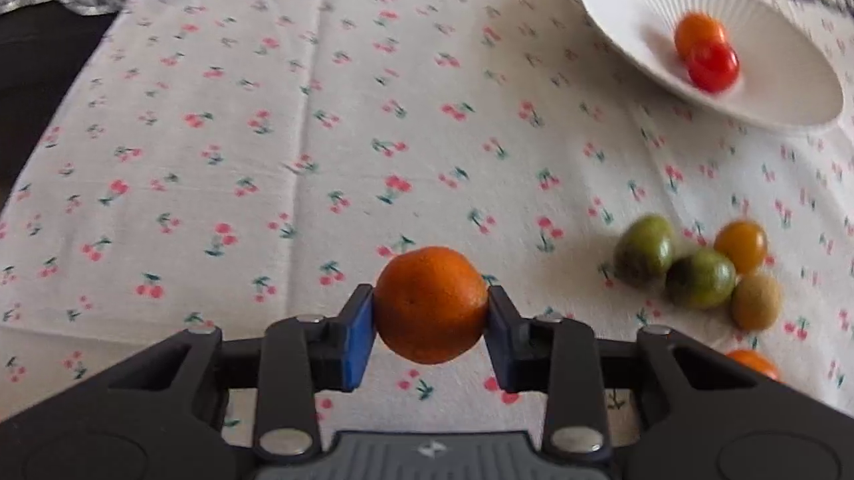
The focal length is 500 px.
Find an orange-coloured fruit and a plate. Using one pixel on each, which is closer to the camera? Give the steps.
Orange-coloured fruit: pixel (431, 298), depth ≈ 13.1 cm
Plate: pixel (789, 88), depth ≈ 29.1 cm
Comparison: 13.1 < 29.1
Answer: orange-coloured fruit
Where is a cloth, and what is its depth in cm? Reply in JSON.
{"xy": [236, 163], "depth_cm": 24.9}
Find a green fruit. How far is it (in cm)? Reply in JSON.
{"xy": [701, 280], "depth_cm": 18.9}
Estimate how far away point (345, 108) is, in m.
0.280
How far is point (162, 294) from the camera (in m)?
0.195
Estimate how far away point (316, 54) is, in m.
0.315
